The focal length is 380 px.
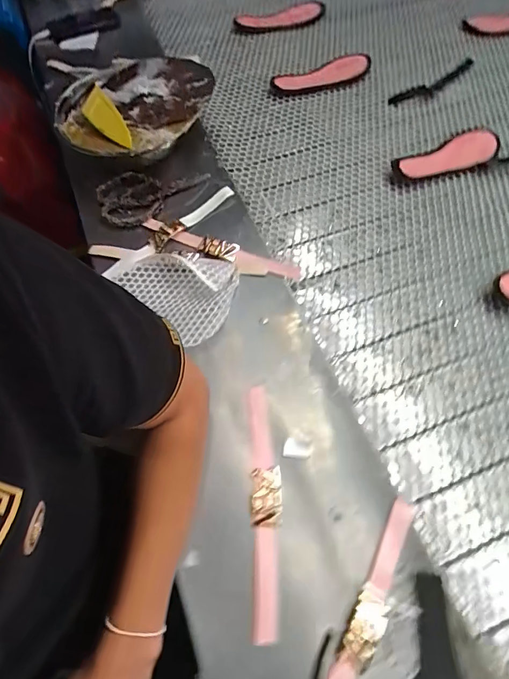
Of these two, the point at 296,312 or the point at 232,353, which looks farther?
the point at 296,312

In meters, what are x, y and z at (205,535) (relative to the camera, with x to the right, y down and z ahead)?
(-0.052, 0.206, 0.400)

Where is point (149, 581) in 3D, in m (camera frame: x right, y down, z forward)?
(-0.092, 0.213, 0.334)

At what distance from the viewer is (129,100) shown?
23.46 inches

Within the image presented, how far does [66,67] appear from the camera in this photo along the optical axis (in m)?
0.703

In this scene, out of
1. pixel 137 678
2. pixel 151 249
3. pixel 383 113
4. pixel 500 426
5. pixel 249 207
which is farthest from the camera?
pixel 383 113

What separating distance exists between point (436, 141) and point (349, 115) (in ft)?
0.583

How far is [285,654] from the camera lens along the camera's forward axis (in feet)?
1.177

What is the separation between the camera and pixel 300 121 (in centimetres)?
73.8

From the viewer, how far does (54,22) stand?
83.7cm

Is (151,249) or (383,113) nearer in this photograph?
(151,249)

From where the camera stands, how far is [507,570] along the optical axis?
1.343 ft

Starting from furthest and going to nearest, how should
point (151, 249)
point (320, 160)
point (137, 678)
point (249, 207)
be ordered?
point (320, 160), point (249, 207), point (151, 249), point (137, 678)

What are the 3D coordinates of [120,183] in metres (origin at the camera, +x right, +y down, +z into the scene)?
(-0.218, -0.253, 0.615)

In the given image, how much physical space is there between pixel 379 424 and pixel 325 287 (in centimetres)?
21.3

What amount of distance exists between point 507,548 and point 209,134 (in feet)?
2.479

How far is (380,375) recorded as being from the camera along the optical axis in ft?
1.662

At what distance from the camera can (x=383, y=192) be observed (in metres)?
0.655

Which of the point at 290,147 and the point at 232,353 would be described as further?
the point at 290,147

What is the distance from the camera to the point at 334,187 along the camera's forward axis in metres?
0.655

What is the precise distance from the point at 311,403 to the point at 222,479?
13.6 cm

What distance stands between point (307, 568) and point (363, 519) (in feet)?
0.252

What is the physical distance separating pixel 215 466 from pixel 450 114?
2.737ft
